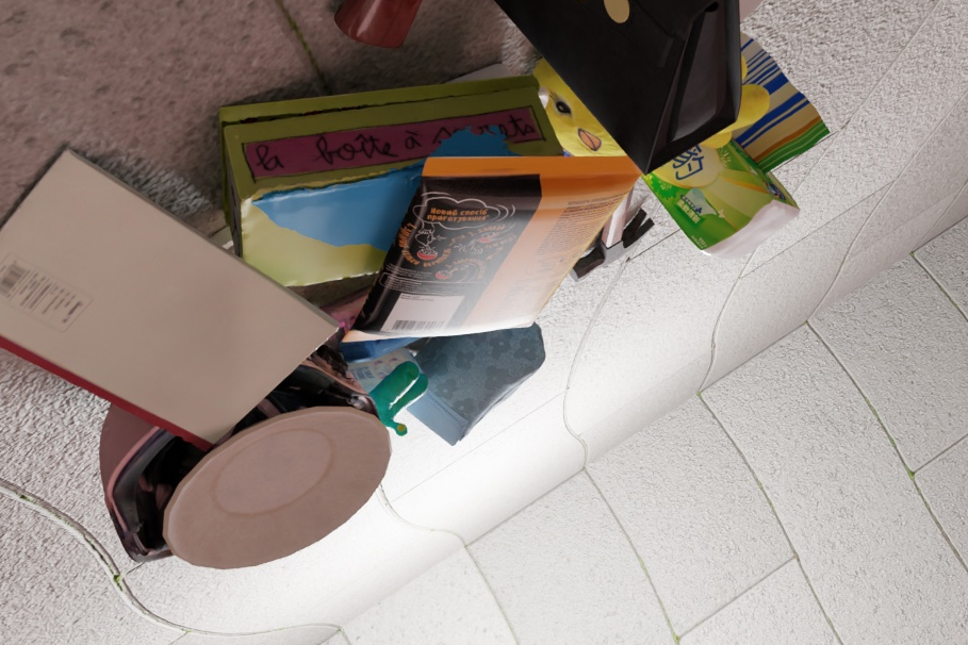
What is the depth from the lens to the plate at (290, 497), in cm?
77.4
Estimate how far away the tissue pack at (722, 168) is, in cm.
85.3
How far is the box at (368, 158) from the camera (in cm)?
67.5
